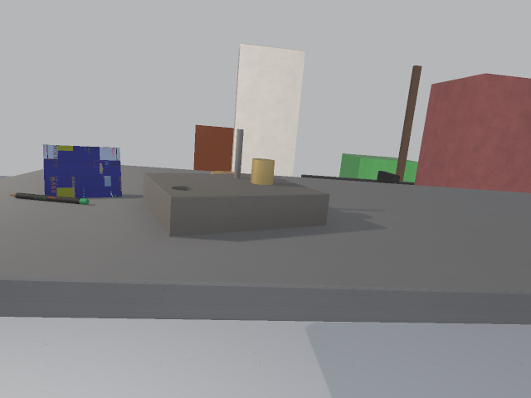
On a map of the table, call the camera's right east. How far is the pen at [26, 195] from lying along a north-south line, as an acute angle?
89 deg

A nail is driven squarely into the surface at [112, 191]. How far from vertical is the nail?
74 deg

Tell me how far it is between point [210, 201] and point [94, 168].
22.0 cm

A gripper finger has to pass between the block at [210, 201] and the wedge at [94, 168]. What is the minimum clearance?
3.8 cm

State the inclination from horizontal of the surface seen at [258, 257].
0 deg

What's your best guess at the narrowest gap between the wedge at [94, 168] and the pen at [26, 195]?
0.6 cm

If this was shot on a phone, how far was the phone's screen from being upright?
11 deg

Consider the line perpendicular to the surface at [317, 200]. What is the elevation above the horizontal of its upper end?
0 deg

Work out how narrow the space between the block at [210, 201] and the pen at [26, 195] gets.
6.6 cm

